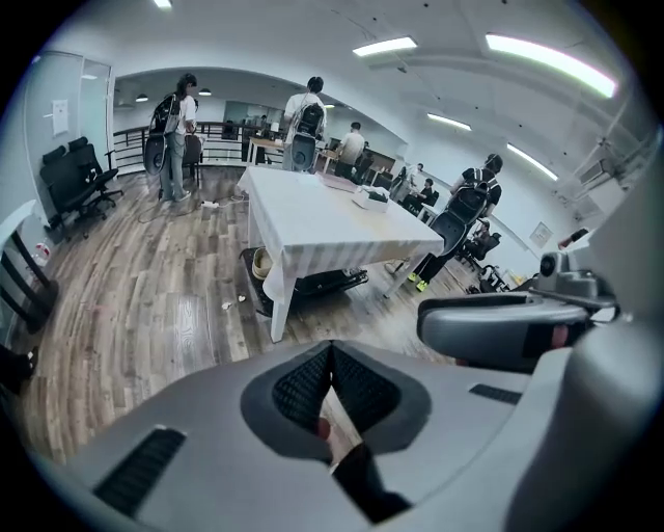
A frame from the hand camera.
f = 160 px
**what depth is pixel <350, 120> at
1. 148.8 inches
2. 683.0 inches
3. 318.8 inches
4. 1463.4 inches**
1.

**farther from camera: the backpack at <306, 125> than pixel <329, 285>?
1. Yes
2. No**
1.

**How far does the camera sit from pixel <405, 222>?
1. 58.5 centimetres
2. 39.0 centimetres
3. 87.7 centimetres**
3.

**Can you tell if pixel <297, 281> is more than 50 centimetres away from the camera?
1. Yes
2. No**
1.

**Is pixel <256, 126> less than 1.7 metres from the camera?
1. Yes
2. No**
2.

